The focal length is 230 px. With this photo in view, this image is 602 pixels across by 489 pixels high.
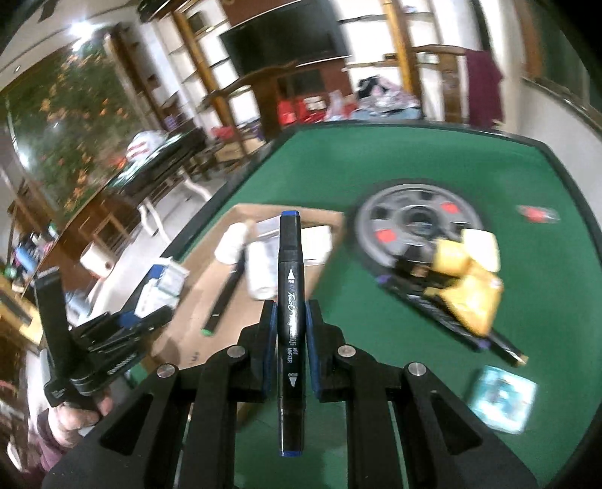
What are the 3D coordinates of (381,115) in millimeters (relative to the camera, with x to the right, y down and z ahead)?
(691, -998, 1445)

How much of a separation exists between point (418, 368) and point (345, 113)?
6.482 ft

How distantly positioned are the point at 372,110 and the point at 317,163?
4.762ft

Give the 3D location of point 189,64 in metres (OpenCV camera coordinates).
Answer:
(-1.228, -2.256, 1.977)

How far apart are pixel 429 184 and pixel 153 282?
434 millimetres

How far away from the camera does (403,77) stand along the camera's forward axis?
139.0 cm

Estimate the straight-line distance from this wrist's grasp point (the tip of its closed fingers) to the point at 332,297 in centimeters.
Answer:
14.2

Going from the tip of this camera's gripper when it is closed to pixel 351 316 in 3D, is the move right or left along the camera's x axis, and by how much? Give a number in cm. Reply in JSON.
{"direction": "right", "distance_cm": 6.6}

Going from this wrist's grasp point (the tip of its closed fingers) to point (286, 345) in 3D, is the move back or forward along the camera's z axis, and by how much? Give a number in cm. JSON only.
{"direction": "back", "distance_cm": 2.9}

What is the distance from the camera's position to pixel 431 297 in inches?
7.96

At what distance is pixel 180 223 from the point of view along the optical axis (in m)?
2.07

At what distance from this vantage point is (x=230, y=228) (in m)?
0.36

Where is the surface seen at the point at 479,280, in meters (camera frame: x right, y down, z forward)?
(0.180, 0.030, 0.163)

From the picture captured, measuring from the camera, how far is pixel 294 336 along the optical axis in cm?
10.3

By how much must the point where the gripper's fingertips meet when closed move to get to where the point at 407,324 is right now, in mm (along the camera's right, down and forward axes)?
(121, 42, 80)

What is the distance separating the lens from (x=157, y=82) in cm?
229.6

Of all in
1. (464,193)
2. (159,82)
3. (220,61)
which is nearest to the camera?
(464,193)

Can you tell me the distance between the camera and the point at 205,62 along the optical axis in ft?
6.38

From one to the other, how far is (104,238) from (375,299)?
2.82 meters

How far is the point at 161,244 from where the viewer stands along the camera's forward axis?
1.94 meters

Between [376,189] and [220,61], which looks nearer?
[376,189]

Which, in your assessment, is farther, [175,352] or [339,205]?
[339,205]

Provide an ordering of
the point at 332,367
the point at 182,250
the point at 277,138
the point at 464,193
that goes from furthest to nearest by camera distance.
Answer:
the point at 277,138 > the point at 182,250 > the point at 464,193 > the point at 332,367

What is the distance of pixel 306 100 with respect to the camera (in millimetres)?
2014

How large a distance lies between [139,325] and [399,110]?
1906mm

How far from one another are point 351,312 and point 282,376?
6.30 inches

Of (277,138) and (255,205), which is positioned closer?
(255,205)
